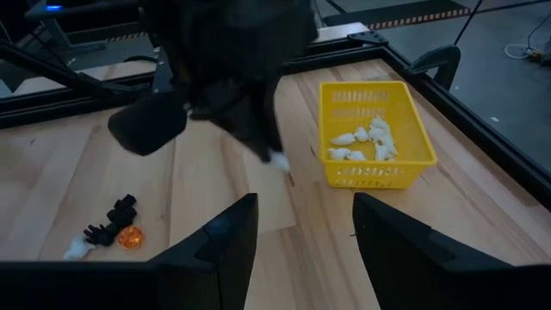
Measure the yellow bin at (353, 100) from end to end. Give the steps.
Real size: about 12.5 cm
Opposite edges: (320, 136), (426, 133)
Apparent size = sqrt((426 - 320)^2 + (136 - 133)^2) = 106 px
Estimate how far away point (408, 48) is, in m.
2.25
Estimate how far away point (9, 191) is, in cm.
36.2
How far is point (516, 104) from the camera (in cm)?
164.9
